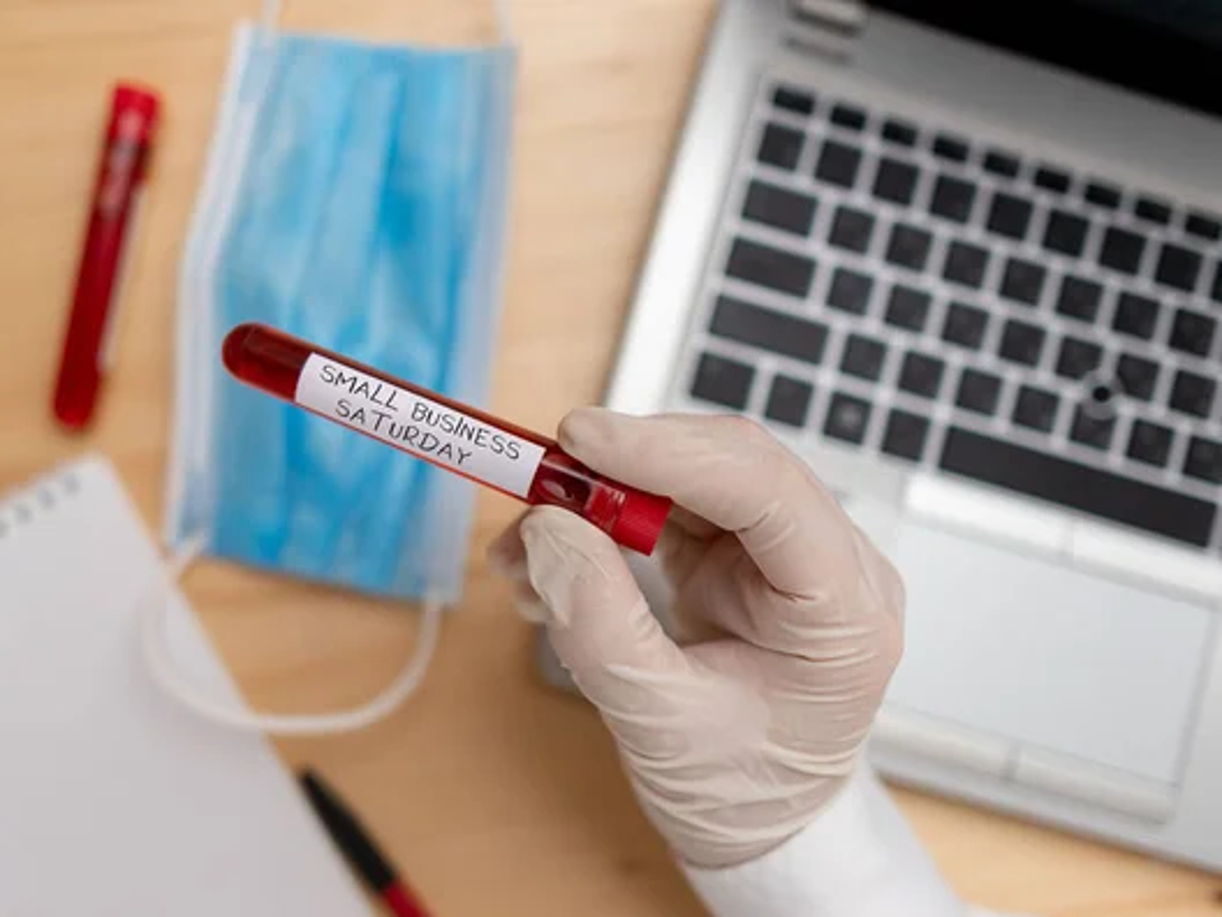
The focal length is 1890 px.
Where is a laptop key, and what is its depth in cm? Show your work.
Pixel: (1077, 487)
Opposite edges: (943, 445), (1211, 526)
Span in pixels = sqrt((1211 - 943)^2 + (526 - 445)^2) = 280 px
Actual span: about 8.6 cm
Distance = focal length * actual span / span in pixels = 1890 * 8.6 / 280 = 58.0 cm
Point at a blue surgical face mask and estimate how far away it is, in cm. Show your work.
Pixel: (343, 276)
Opposite edges: (306, 577), (376, 45)
Span in pixels = sqrt((376 - 306)^2 + (577 - 45)^2) = 537 px
Actual span: about 16.8 cm
Distance = focal length * actual span / span in pixels = 1890 * 16.8 / 537 = 59.1 cm
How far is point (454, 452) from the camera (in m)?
0.48
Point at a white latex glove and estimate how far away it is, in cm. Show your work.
Pixel: (732, 619)
Opposite edges: (635, 420), (797, 832)
Span in pixels = sqrt((797 - 635)^2 + (832 - 420)^2) = 443 px
Actual span: about 12.2 cm
Distance = focal length * actual span / span in pixels = 1890 * 12.2 / 443 = 52.0 cm
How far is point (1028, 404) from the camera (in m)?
0.58
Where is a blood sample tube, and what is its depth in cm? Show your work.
Pixel: (443, 431)
Opposite edges: (225, 339), (660, 524)
Span in pixels = sqrt((660 - 225)^2 + (524 - 339)^2) = 473 px
Actual span: about 11.9 cm
Distance = focal length * actual span / span in pixels = 1890 * 11.9 / 473 = 47.5 cm
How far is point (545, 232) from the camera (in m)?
0.60
